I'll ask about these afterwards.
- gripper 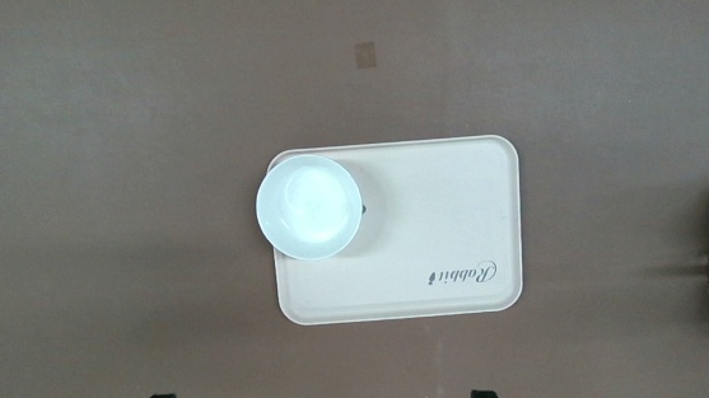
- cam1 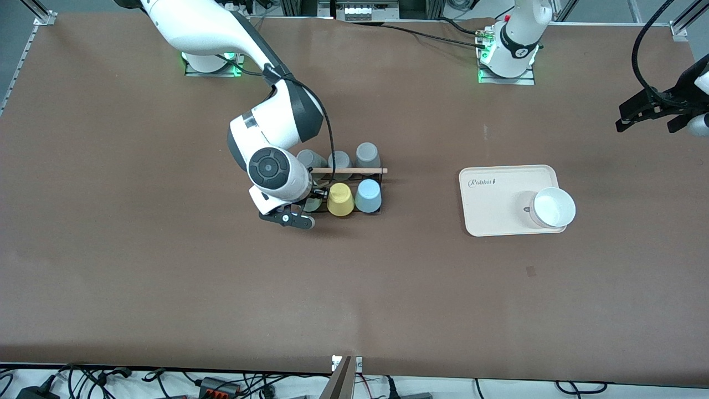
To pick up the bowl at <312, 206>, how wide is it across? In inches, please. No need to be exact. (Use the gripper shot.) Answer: around 5 inches
